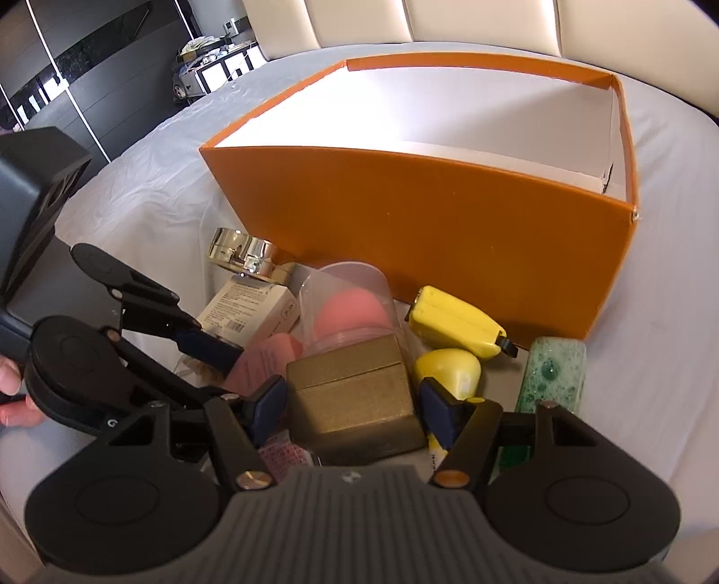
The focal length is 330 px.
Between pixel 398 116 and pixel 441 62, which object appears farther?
pixel 398 116

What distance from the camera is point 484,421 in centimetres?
8.1

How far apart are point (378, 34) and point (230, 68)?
873 mm

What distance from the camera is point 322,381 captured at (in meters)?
0.135

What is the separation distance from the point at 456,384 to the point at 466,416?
0.211ft

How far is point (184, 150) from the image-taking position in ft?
2.143

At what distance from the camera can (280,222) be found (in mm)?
247

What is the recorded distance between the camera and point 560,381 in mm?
134

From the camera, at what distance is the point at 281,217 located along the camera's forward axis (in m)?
0.240

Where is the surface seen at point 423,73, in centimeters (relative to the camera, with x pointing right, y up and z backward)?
(6.9, 23.4, -28.1)

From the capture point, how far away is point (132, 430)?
69 millimetres

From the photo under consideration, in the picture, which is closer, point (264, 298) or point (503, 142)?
point (264, 298)

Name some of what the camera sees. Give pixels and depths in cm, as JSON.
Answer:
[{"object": "gold box", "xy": [354, 395], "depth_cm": 12.8}]

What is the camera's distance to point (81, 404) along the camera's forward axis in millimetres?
84

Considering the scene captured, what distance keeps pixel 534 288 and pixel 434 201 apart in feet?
0.204

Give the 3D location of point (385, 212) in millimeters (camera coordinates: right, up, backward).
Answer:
(15, 46, -167)

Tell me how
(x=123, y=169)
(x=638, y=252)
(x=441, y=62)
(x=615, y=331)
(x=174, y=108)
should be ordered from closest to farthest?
(x=615, y=331) → (x=638, y=252) → (x=441, y=62) → (x=123, y=169) → (x=174, y=108)

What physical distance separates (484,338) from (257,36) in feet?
5.830
